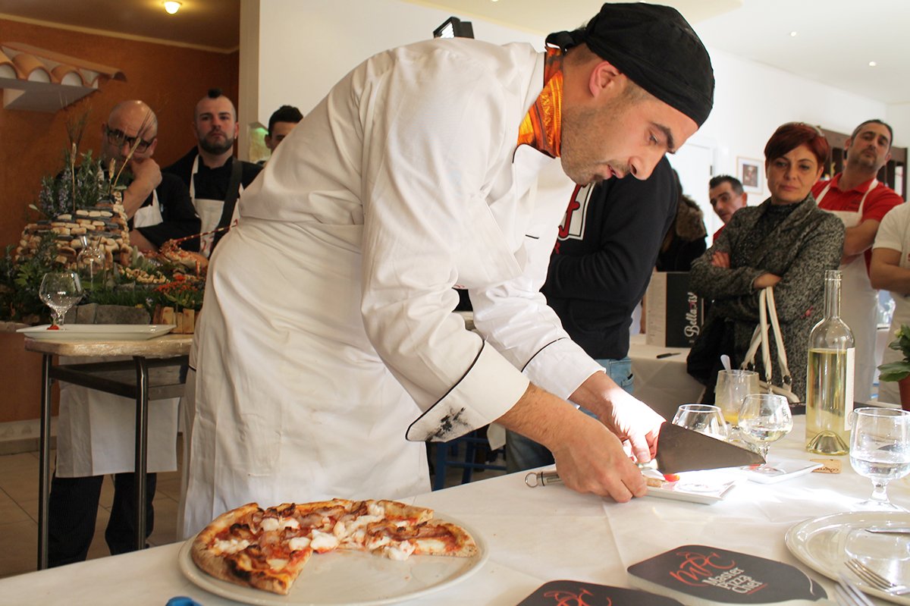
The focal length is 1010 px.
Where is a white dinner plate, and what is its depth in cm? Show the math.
Pixel: (98, 331)
Edges: (17, 331), (169, 331)
Apparent size = 169 - 17 = 152 px
Real size ≈ 32.3 cm
Depth = focal length × real size / apparent size = 1010 × 32.3 / 152 = 214.6 cm
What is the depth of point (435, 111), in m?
1.281
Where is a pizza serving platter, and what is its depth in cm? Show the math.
Pixel: (352, 578)
Edges: (194, 583), (481, 567)
Apparent size = √((481 - 194)² + (583 - 567)²) = 287 px
Real size ≈ 30.2 cm
Depth = focal length × real size / apparent size = 1010 × 30.2 / 287 = 106.3 cm
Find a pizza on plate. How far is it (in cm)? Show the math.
Pixel: (318, 532)
Edges: (190, 551), (463, 529)
Apparent size = √((463 - 190)² + (551 - 529)²) = 274 px
Real size ≈ 30.7 cm
Depth = focal length × real size / apparent size = 1010 × 30.7 / 274 = 113.2 cm
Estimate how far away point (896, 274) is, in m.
2.925
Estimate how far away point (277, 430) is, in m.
1.446
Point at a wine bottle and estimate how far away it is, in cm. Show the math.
Pixel: (829, 377)
Edges: (827, 453), (834, 269)
Apparent size = √((834 - 827)² + (453 - 269)²) = 184 px
Real size ≈ 28.9 cm
Depth = focal length × real size / apparent size = 1010 × 28.9 / 184 = 158.6 cm
